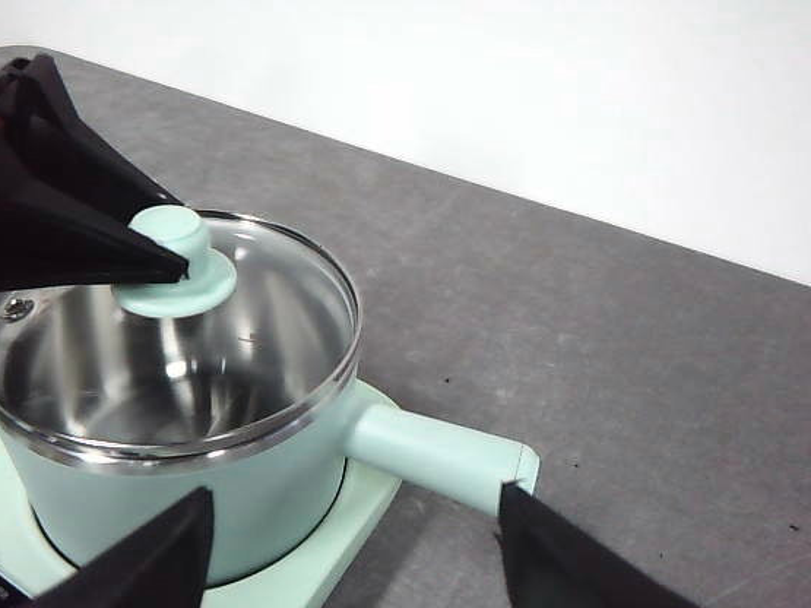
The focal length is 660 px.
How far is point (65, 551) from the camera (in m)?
0.284
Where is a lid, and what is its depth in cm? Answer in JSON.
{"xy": [78, 373], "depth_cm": 26.9}
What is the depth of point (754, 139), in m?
0.550
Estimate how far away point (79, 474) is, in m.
0.231
